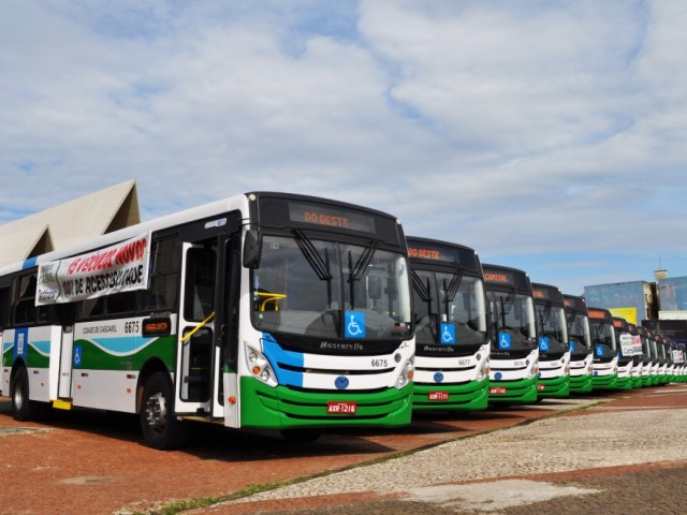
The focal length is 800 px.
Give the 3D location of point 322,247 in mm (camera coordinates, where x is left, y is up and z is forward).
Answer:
(243, 118, 9242)

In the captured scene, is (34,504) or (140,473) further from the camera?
(140,473)

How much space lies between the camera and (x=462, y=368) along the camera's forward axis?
12.5m

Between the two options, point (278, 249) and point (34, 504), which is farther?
point (278, 249)

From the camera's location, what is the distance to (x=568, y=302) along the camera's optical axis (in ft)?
74.0

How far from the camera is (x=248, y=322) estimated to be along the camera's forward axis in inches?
336

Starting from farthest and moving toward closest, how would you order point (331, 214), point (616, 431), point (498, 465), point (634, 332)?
point (634, 332) > point (616, 431) > point (331, 214) > point (498, 465)

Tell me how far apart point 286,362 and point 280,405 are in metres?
0.46

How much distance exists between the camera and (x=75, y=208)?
5319 centimetres

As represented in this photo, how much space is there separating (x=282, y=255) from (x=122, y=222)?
43.3 meters

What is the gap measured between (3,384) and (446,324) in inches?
340

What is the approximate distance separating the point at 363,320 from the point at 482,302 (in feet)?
15.3

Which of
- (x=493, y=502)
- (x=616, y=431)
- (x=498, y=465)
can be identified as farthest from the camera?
(x=616, y=431)

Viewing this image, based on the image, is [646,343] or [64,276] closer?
[64,276]

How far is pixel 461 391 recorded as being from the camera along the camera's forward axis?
12422 millimetres

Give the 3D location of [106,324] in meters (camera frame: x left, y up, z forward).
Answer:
(3.39, -0.96, 11.40)

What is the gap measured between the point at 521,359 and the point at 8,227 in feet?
177

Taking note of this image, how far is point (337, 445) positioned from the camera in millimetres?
10875

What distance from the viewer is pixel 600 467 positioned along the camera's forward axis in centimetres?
759

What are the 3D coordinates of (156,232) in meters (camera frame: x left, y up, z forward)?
(2.49, 0.34, 10.61)

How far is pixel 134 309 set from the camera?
35.1 ft

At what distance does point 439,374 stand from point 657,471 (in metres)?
5.40

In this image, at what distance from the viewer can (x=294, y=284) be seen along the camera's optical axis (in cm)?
887
